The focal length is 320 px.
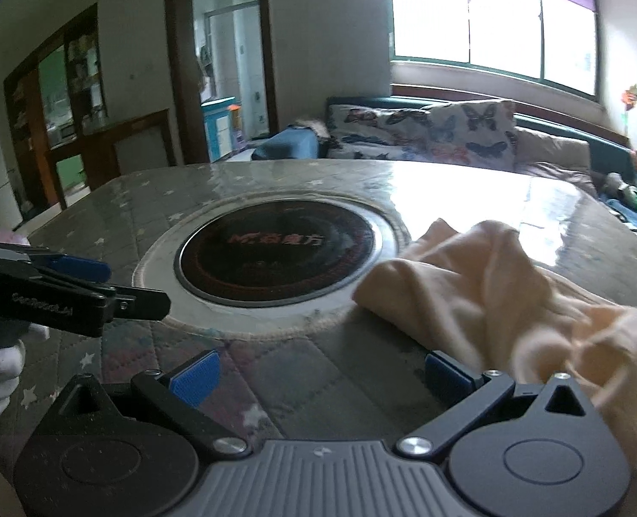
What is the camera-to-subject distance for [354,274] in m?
0.291

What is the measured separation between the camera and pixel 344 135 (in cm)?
172.9

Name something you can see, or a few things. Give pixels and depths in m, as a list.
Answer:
- crumpled peach-cream garment (505,297): 0.172 m

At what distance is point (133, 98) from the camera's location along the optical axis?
2128 mm

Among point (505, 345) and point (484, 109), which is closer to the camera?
point (505, 345)

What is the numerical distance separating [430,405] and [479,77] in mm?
2707

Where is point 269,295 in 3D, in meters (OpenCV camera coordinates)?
(-0.043, 0.032, 0.274)

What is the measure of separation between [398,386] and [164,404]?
151mm

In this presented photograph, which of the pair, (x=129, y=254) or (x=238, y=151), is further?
(x=238, y=151)

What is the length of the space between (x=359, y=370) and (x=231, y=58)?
459.5 centimetres

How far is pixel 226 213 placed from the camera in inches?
17.21

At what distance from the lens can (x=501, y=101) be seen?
1.468m

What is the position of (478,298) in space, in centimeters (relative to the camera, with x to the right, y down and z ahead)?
(11.2, 2.7, 19.9)

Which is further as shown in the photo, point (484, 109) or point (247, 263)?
point (484, 109)

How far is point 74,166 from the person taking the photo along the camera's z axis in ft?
11.045

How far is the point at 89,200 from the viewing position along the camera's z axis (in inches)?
23.33

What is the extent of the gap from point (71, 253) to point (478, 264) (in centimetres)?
52.3

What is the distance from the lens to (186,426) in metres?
0.060
